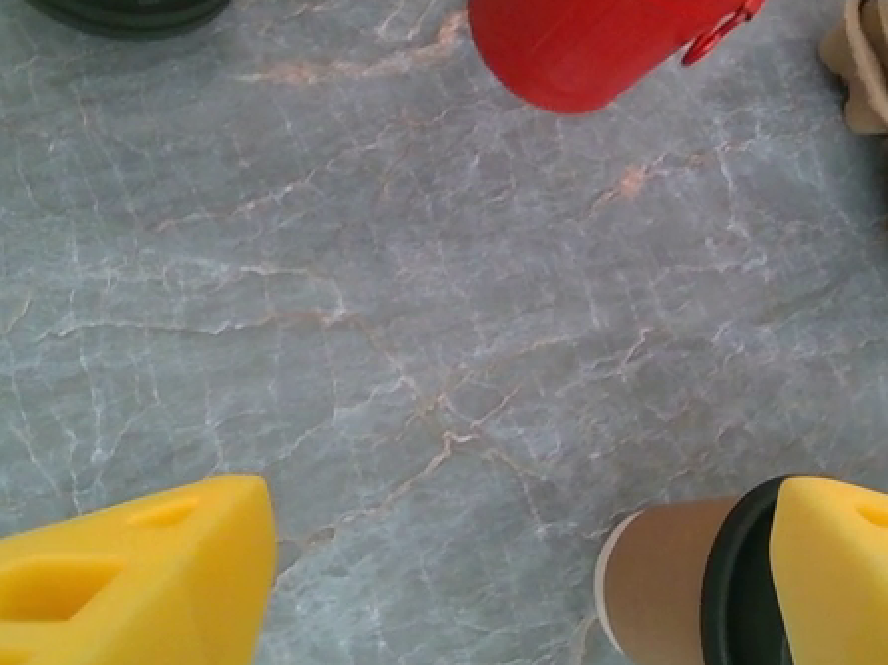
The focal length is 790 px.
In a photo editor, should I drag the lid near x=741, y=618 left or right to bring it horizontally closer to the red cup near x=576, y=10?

left

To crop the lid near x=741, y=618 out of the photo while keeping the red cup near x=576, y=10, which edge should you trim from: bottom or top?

bottom

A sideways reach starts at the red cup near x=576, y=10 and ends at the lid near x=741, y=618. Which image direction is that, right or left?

right

